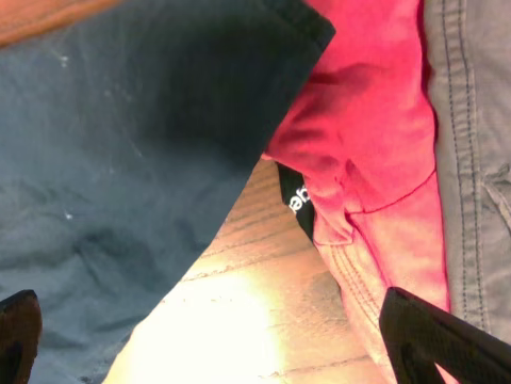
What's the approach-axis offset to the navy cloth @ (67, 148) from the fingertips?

12.4 centimeters

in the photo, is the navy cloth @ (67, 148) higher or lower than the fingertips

higher

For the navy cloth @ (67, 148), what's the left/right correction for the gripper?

left 8.4 centimeters

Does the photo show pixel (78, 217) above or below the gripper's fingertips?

above

